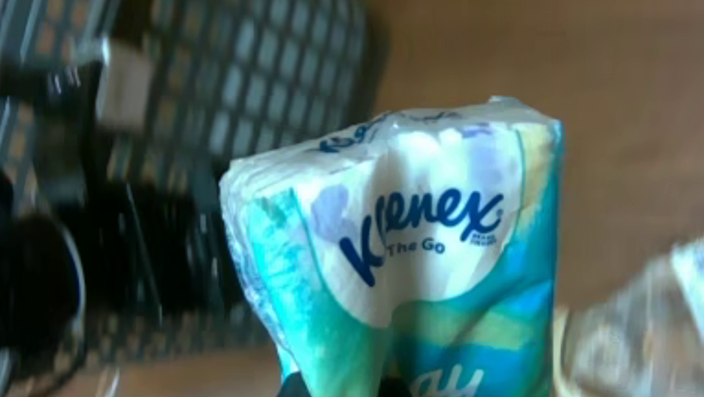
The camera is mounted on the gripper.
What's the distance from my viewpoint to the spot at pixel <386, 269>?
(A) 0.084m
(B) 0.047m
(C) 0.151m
A
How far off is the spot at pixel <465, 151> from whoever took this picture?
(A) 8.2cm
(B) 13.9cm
A
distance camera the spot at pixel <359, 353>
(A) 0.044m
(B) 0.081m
B
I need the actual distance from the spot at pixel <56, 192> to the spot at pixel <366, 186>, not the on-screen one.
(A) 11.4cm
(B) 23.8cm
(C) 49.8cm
B
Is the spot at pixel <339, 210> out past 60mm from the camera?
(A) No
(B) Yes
B
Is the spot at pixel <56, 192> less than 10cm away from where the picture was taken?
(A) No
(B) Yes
A
